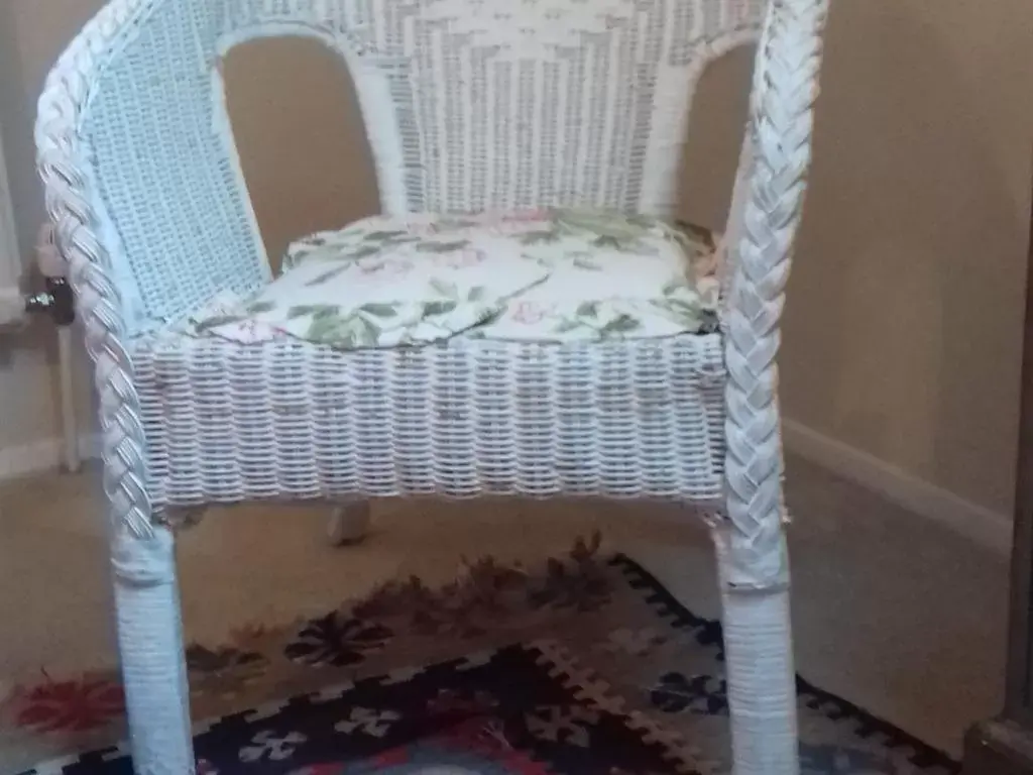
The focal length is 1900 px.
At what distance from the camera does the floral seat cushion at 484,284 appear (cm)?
147.3 centimetres
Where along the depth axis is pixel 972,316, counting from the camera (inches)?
77.5 inches
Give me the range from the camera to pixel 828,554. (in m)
2.011 metres
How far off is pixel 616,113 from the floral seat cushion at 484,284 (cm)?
38.8 centimetres
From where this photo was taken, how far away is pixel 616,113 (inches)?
70.7 inches
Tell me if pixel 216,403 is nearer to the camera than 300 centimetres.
Yep
